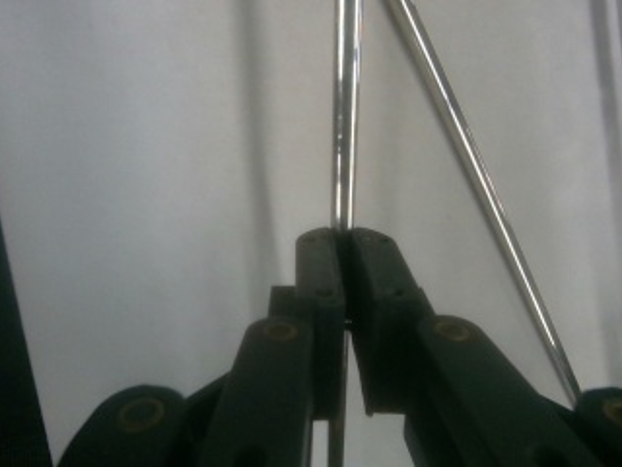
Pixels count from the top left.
I want to know how far the surface at (566, 47) is from the surface at (420, 24). I need it in m. 0.063 m
Can you tell how far the surface at (523, 257) is from the camera? I need it in m. 0.171 m
Please report the distance between the lens and the surface at (92, 392). I need it in m. 0.142 m
Say whether the surface at (179, 216) sits closer to the lens than the surface at (566, 47) does. yes
The surface at (420, 24) closer than 0.36 m to the lens? yes
depth from camera for the surface at (189, 86)
I need it in m. 0.142 m
Depth of the surface at (589, 195) from the viewer? I need it in m. 0.176 m
